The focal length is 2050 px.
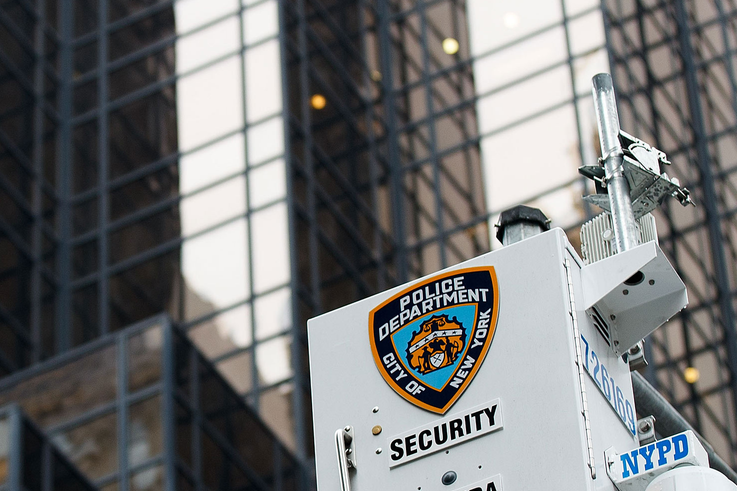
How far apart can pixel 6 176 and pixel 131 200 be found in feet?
8.98

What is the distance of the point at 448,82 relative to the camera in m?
50.2

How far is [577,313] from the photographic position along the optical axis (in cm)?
666

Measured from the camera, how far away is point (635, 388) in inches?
280

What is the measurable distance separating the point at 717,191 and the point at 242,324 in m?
14.0

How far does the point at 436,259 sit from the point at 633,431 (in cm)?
4109

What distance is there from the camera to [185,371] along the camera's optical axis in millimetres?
35064

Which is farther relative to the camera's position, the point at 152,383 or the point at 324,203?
the point at 324,203

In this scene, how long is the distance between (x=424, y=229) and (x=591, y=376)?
136 feet

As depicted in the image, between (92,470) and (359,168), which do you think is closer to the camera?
(92,470)

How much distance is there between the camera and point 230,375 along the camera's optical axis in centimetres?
3966

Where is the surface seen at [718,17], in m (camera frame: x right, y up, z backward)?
(8.64, 5.65, -51.52)

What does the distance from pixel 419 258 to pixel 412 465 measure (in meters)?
41.0

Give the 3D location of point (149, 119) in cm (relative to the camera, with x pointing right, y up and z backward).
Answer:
(-481, 278, -4509)

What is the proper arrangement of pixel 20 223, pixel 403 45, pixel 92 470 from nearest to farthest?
pixel 92 470, pixel 20 223, pixel 403 45

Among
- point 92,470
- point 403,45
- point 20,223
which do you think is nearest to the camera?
point 92,470

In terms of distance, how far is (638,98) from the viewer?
4796cm

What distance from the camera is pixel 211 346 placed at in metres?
40.2

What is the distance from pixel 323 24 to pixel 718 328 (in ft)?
37.4

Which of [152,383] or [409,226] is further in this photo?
[409,226]

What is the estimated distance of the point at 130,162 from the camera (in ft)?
146

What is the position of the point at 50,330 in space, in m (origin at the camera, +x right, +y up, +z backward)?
(-6.57, -1.76, -42.22)

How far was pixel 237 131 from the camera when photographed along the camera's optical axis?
42864mm
